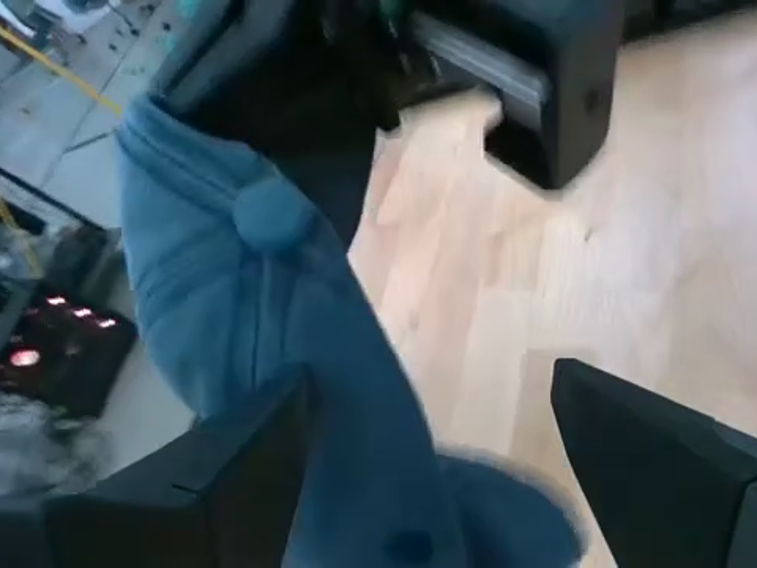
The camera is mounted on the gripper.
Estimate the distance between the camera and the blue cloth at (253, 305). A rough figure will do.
11 cm.

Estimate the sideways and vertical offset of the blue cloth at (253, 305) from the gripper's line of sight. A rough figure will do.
Left 4 cm, then up 1 cm.

